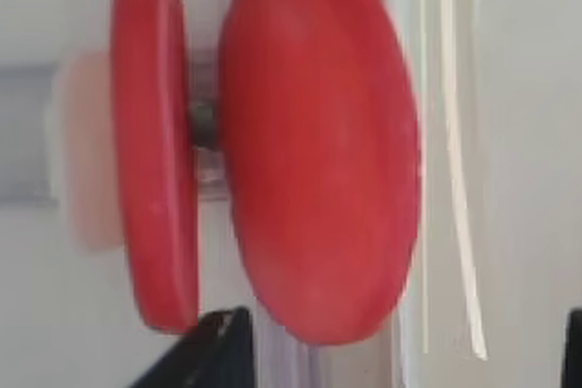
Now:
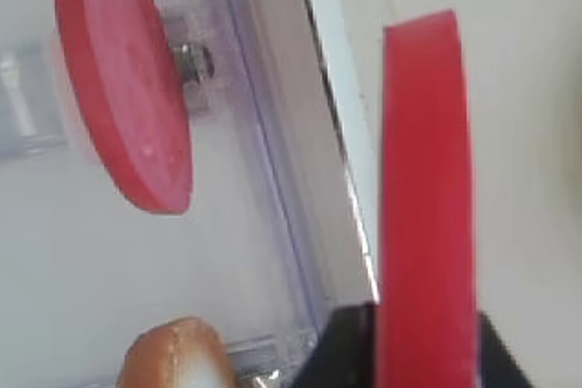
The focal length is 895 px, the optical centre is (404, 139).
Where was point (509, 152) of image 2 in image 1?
[575, 292]
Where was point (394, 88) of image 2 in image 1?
moved
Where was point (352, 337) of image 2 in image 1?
on the gripper
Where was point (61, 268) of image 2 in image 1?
out of view
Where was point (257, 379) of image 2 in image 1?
out of view
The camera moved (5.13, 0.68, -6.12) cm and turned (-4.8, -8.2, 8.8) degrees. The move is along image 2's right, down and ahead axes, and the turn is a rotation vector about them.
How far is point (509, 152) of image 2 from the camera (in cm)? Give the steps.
In image 1: (575, 292)
Lens distortion: small
With the camera's turn undone = (575, 292) rotated by (4.8, 8.2, -8.8) degrees = (726, 182)
Disparity in x = 726 - 509 = 217 px
Pixels from centre = 726 - 404 = 322 px
Depth = (focal length · move right - pixels from centre · move ahead) / disparity = (895 · 5.13 - 322 · (-6.12)) / 217 = (4591.35 - (-1970.64)) / 217 = 6561.99 / 217 = 30.2 cm
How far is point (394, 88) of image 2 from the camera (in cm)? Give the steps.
In image 1: it moved, so can't triangulate
Depth by eye ≈ 9.1 cm
